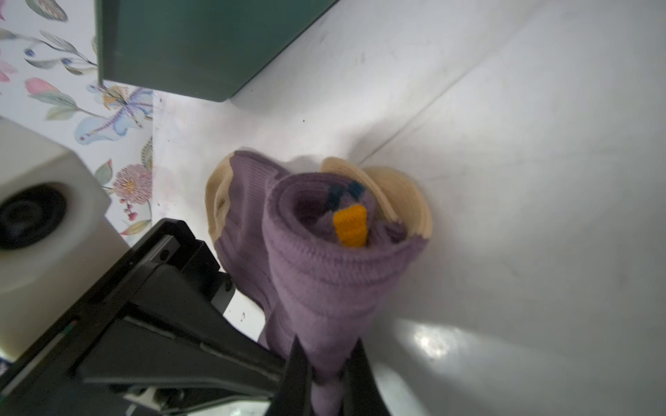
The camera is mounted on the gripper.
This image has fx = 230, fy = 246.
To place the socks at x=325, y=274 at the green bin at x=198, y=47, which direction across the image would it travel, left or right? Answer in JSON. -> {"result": "left"}
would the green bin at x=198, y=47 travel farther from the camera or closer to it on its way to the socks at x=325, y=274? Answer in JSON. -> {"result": "closer"}
